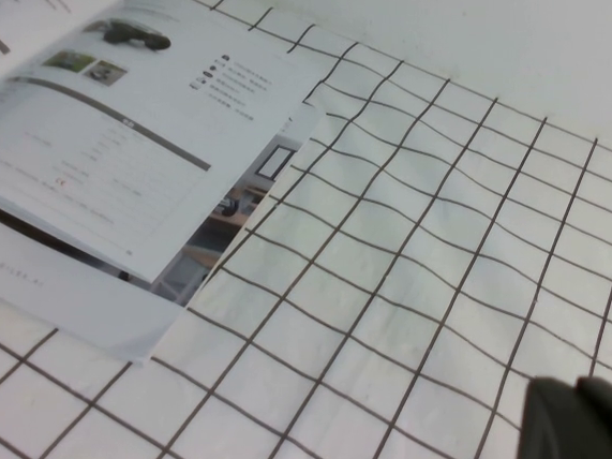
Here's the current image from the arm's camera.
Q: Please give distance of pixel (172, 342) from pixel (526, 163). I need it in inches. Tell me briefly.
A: approx 13 inches
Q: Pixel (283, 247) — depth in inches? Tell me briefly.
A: 18 inches.
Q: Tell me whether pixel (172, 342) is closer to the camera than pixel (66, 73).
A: Yes.
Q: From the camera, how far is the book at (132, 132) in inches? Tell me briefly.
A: Maybe 19 inches.
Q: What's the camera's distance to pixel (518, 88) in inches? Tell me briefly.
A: Maybe 24 inches.
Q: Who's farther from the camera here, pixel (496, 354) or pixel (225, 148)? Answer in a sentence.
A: Pixel (225, 148) is farther.
